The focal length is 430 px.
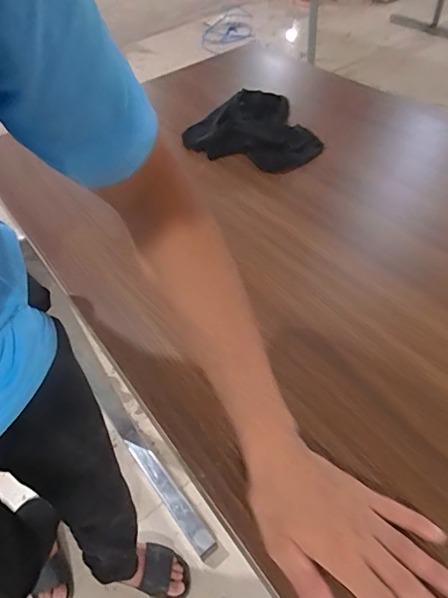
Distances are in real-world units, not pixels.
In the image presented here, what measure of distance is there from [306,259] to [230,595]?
900 millimetres

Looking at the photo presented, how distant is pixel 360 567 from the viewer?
32.5cm

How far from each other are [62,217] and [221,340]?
1.478ft

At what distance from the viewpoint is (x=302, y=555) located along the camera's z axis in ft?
1.06

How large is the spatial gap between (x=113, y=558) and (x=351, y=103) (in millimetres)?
1079

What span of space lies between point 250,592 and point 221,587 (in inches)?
2.84

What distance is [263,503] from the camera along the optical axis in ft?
1.11

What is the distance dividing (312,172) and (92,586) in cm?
108.9

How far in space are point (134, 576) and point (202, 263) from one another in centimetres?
101.2

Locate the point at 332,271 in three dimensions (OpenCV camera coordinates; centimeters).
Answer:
(14.1, -3.6, 56.6)

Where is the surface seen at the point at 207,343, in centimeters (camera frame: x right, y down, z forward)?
(-1.4, 3.8, 36.7)

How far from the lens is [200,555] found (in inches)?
42.67

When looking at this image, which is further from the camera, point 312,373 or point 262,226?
point 262,226

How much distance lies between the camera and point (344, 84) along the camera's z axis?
3.044 feet

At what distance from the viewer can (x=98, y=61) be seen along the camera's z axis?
0.27 m

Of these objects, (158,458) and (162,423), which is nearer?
(162,423)

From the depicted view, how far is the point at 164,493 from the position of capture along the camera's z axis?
3.812 feet

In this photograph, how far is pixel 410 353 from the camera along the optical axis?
477mm

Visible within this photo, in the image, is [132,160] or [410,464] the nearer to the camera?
[132,160]

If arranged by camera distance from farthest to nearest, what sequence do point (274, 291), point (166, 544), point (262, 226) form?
1. point (166, 544)
2. point (262, 226)
3. point (274, 291)

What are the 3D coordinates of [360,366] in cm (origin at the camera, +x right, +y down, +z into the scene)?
(14.9, 7.4, 47.1)

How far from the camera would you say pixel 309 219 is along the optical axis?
637mm

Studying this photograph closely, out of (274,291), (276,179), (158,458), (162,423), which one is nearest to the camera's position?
(162,423)
